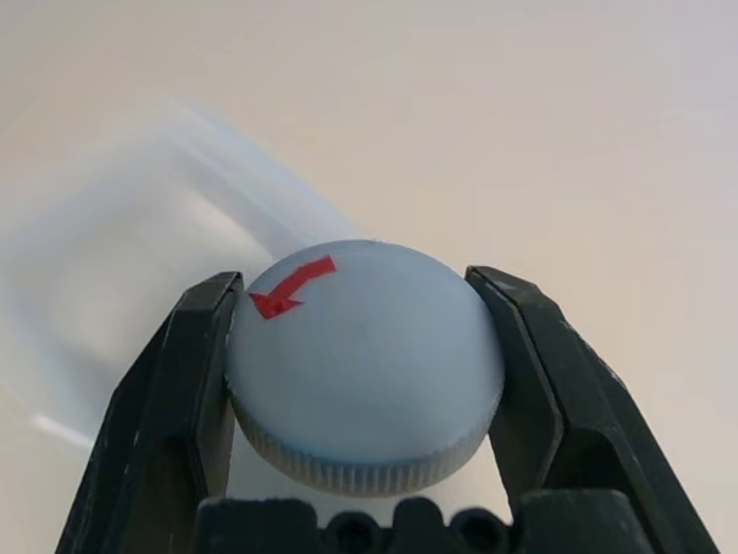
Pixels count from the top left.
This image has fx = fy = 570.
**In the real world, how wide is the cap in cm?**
4.8

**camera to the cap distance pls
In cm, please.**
9.6

